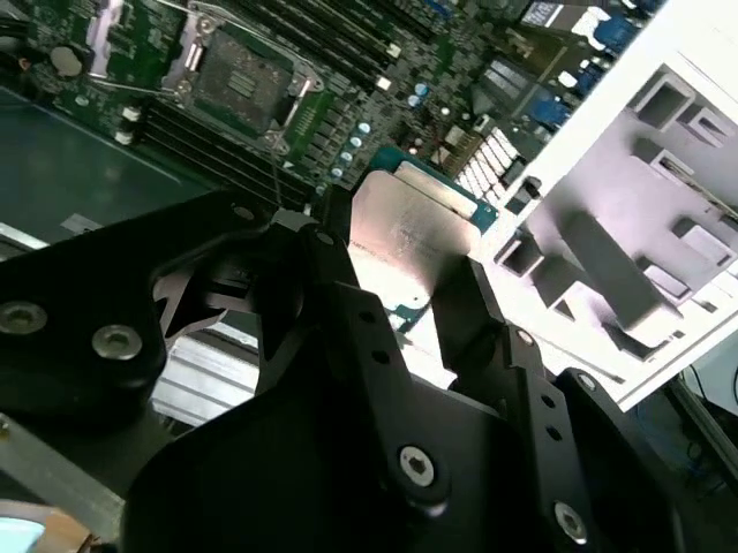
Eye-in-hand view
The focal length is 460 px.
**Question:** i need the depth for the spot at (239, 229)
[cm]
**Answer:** 10 centimeters

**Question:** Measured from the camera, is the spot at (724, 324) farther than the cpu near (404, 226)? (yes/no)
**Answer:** yes

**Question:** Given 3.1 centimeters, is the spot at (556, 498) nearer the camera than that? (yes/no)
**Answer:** no

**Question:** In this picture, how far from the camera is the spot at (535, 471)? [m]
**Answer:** 0.07 meters

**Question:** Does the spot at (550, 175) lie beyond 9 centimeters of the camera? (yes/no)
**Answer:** yes

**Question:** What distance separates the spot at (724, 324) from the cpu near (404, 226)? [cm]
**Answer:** 48 centimeters

